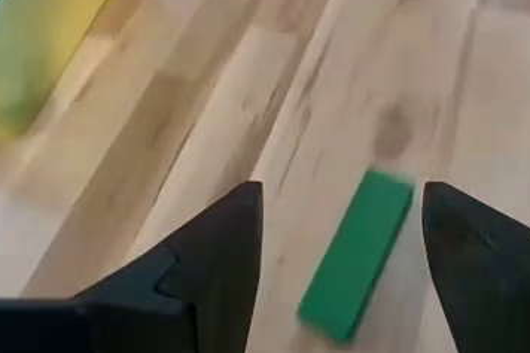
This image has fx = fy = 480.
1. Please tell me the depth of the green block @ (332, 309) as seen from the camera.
Approx. 7.9 in
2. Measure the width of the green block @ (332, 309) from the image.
Approx. 0.9 in
